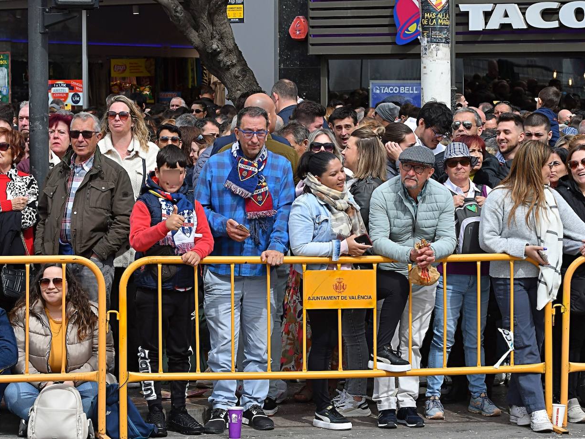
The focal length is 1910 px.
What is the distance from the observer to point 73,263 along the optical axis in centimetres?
1381

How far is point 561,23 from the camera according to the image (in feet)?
110

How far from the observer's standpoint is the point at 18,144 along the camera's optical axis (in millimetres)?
15919

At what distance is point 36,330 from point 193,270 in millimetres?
1200

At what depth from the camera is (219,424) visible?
1356 centimetres

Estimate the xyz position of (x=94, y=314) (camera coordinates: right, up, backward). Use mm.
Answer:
(-1418, -680, -13623)

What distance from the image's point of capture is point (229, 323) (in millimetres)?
13757

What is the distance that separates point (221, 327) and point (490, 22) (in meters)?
21.2

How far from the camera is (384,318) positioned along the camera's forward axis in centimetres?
1390

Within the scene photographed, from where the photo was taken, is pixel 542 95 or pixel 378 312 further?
pixel 542 95

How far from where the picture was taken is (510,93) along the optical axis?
35.5m

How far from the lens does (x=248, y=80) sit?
30233 mm

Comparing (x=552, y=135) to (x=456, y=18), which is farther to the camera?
(x=456, y=18)

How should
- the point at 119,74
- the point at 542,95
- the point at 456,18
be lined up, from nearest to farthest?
the point at 542,95 < the point at 456,18 < the point at 119,74

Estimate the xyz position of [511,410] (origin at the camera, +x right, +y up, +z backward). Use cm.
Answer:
(162, -141, -1410)

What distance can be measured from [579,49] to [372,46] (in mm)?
3811

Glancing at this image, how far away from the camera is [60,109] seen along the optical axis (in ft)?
80.0

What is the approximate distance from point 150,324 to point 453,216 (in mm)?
2322

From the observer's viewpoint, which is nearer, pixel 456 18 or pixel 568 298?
pixel 568 298

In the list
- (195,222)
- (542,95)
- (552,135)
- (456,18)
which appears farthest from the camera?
(456,18)

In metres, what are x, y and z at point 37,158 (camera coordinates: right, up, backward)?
(-2.02, 0.48, -15.08)

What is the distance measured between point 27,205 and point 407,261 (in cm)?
352

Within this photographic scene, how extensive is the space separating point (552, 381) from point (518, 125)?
485 cm
